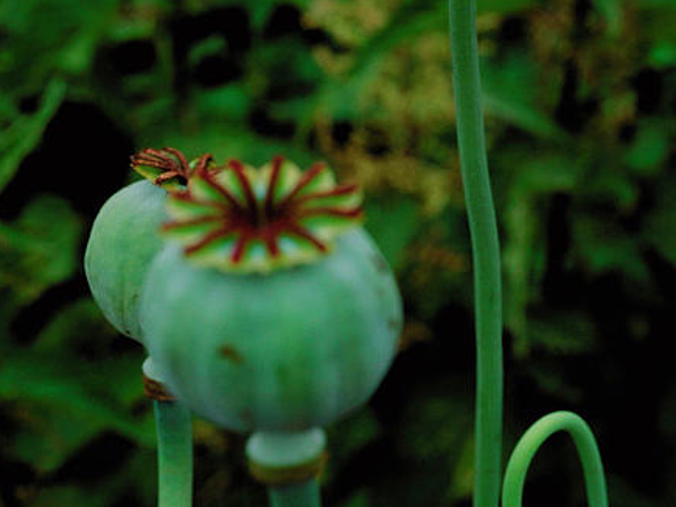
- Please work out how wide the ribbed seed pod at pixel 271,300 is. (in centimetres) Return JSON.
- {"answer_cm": 3.2}
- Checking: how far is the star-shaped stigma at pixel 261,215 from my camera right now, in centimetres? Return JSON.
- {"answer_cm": 27.1}
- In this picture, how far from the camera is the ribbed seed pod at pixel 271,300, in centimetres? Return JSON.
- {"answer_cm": 26.6}
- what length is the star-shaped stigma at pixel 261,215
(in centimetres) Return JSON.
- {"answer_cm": 2.3}
